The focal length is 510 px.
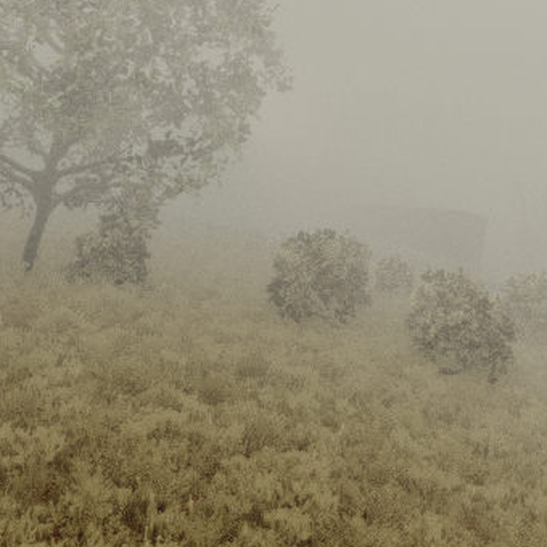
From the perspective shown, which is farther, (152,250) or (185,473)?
(152,250)

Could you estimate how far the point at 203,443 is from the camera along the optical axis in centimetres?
811

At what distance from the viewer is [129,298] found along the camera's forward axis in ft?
49.4

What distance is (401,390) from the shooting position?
1196cm

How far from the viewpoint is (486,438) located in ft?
31.0

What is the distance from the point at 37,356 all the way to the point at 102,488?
4.39 m

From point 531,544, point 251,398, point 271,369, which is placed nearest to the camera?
point 531,544

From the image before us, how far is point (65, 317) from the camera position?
12.8 meters

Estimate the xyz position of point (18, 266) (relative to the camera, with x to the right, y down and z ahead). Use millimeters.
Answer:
(-8259, -370, 17059)

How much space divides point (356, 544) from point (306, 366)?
646 cm

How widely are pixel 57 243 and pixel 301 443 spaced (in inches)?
707

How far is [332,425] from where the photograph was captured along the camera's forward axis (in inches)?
397

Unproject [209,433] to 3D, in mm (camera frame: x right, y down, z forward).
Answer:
(-924, 2253, 8127)

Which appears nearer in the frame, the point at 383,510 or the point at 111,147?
the point at 383,510

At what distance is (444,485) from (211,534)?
11.2 feet

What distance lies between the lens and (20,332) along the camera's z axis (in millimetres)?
11744

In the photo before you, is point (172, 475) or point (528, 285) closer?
point (172, 475)

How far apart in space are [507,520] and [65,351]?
825cm

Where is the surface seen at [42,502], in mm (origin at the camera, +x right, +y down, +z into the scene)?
(-2671, 2567, 6601)

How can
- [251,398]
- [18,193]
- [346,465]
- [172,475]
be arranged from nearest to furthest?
[172,475]
[346,465]
[251,398]
[18,193]

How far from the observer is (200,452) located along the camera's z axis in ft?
25.1

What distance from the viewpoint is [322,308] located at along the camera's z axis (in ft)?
60.9
